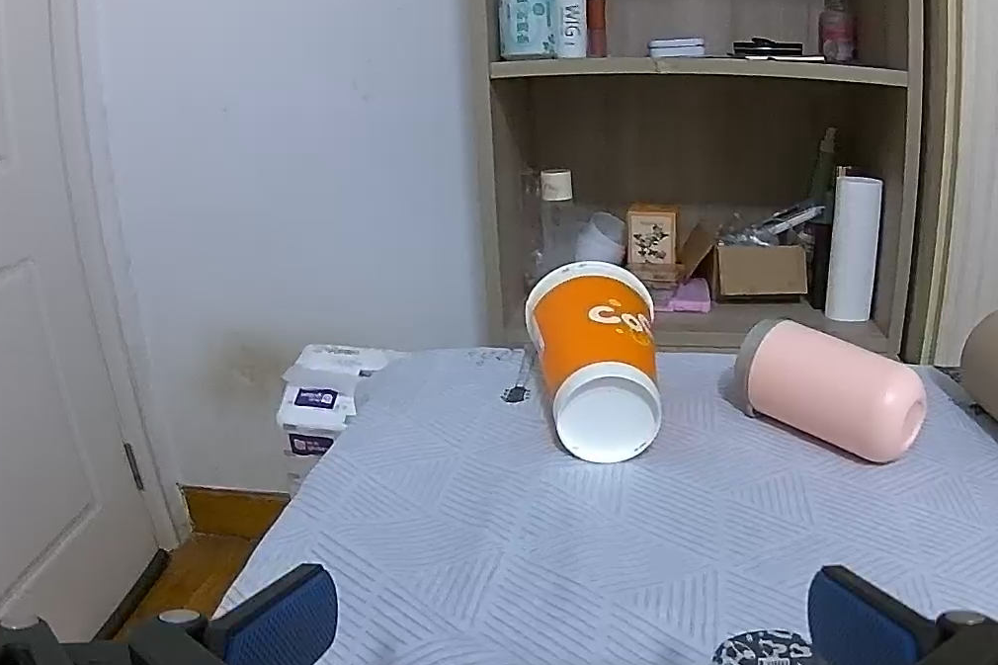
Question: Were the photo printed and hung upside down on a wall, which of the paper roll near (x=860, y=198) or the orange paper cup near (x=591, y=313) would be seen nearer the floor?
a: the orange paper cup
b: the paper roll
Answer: b

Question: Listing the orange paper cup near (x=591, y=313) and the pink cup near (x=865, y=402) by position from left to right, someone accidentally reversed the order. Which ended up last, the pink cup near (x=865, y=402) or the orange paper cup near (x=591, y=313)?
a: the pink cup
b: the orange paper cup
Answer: b

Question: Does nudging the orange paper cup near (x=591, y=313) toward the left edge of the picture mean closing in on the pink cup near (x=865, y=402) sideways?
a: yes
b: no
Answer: b

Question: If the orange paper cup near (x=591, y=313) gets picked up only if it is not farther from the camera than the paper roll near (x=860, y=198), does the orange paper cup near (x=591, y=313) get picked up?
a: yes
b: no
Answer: a

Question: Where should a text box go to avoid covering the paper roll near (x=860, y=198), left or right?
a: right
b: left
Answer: b

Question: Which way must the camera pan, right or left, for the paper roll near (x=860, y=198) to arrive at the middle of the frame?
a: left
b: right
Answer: b

